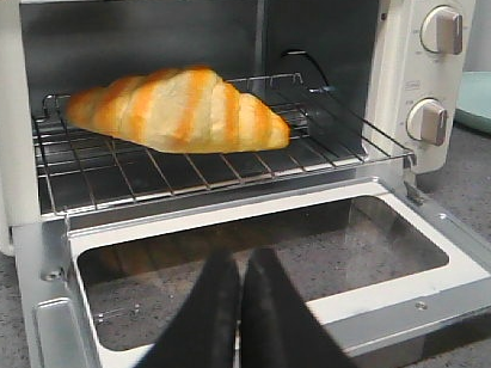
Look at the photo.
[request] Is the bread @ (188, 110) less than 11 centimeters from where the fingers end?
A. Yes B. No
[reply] B
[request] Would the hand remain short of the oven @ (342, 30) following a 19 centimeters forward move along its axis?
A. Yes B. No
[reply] A
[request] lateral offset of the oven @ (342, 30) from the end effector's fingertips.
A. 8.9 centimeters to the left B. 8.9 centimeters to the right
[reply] B
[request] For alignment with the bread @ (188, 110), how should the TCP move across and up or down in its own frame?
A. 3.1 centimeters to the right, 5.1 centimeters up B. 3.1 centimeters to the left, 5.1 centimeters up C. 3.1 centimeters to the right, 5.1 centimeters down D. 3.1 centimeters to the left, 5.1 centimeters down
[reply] D
